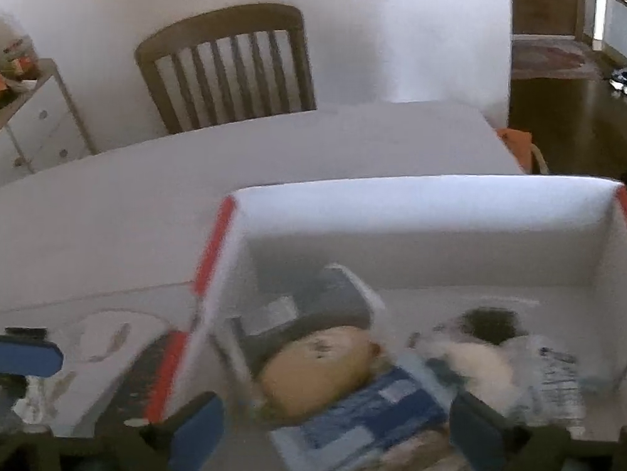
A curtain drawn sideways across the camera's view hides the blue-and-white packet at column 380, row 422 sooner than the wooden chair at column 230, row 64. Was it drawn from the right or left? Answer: right
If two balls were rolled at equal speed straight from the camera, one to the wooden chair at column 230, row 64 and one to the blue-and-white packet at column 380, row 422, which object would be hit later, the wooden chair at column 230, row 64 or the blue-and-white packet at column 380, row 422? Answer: the wooden chair
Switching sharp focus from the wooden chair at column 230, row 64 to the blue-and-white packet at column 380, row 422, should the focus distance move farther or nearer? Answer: nearer
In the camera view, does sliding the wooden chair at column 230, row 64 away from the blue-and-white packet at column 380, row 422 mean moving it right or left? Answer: left
